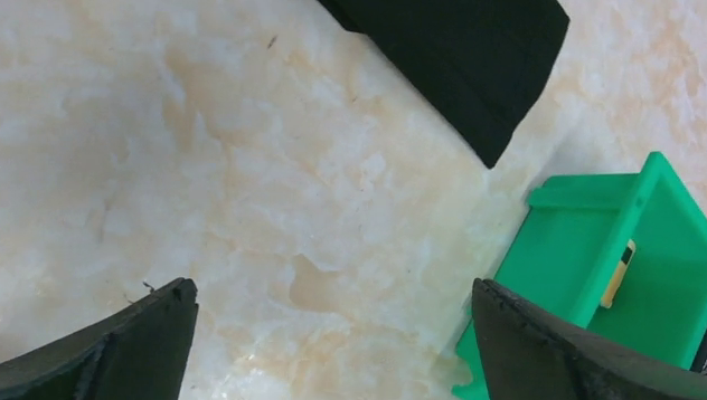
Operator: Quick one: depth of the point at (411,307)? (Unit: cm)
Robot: 30.3 centimeters
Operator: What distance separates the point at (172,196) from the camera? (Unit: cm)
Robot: 23.3 centimeters
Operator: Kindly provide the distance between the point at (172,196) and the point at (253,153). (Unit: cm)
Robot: 4.7 centimeters
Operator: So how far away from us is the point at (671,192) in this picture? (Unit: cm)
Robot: 30.0 centimeters
